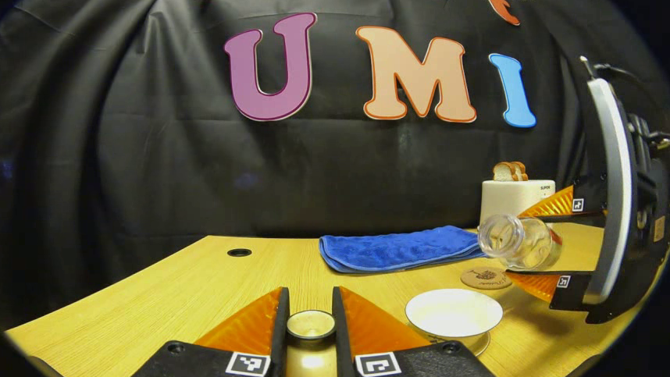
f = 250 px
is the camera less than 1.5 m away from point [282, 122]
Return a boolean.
True
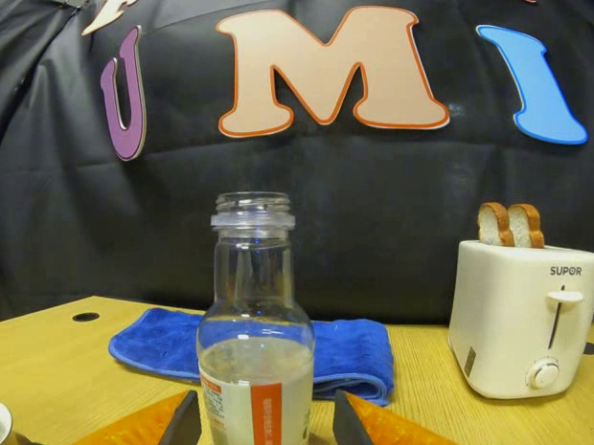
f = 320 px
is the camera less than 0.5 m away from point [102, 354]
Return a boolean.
True
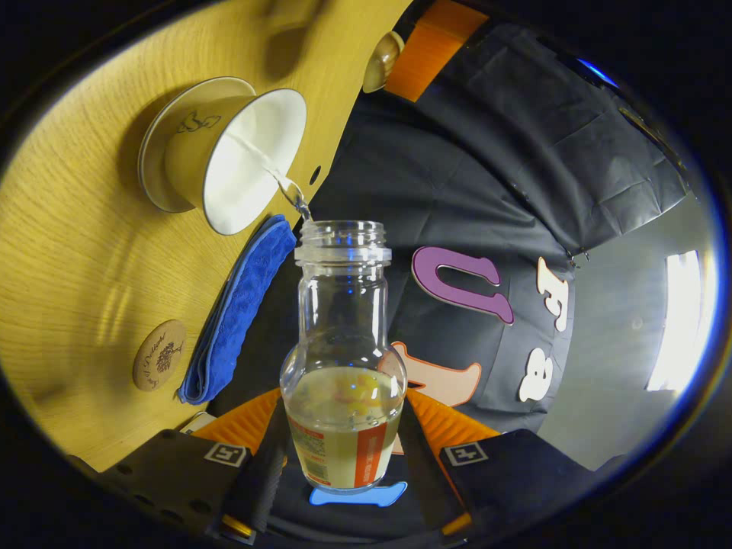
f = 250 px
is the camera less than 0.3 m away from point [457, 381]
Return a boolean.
False
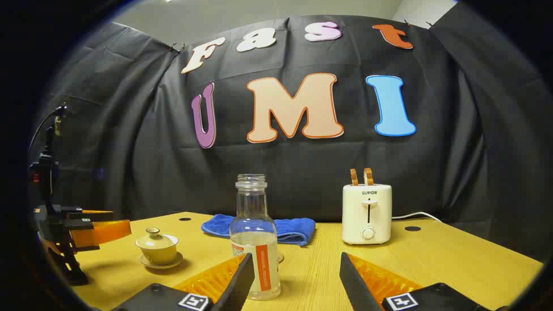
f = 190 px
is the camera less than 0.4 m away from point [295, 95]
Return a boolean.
False
